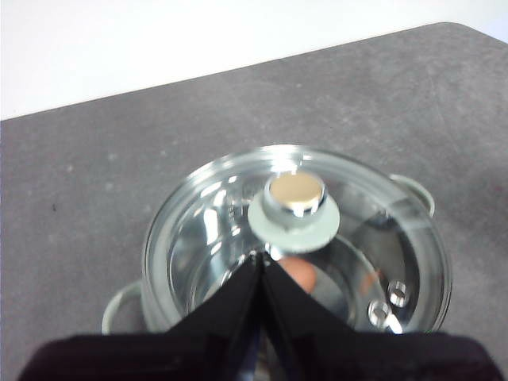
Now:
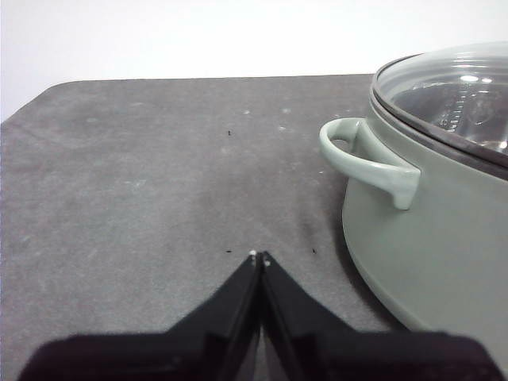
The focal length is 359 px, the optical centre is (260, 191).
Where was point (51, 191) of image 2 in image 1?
out of view
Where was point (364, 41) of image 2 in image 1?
[179, 47]
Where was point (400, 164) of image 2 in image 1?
hidden
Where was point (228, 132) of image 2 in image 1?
[53, 207]
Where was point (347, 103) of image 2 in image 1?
[172, 133]
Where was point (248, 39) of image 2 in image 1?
[51, 67]
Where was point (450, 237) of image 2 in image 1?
out of view
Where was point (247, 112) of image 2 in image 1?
[70, 168]
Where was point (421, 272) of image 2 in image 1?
out of view
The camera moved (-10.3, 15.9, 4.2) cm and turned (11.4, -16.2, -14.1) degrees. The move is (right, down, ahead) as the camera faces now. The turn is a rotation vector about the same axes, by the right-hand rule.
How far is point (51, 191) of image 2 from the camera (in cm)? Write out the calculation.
Match in image 1: out of view, so can't triangulate
Depth ≈ 39.0 cm
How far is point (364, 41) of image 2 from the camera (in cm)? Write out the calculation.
Match in image 1: (179, 47)
Lens distortion: small
Corrected for the turn = (179, 47) rotated by (-11.4, 16.2, 14.1) degrees = (309, 123)
Disparity in y = 123 - 41 = 82 px
Pixels from centre = 123 - 191 = -68 px
Depth = (focal length · move down - pixels from centre · move ahead) / disparity = (359 · 15.9 - (-68) · 4.2) / 82 = (5708.1 - (-285.6)) / 82 = 5993.7 / 82 = 73.1 cm
